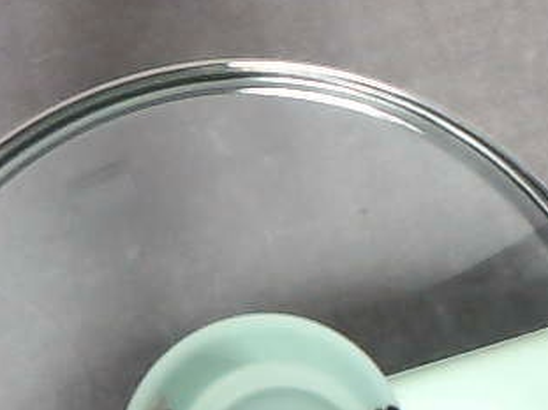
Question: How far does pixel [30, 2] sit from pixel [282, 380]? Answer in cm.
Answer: Around 37.4 cm

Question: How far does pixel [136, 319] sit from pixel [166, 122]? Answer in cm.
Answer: Around 9.8 cm

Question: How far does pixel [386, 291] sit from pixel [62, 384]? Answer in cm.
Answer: Around 16.6 cm

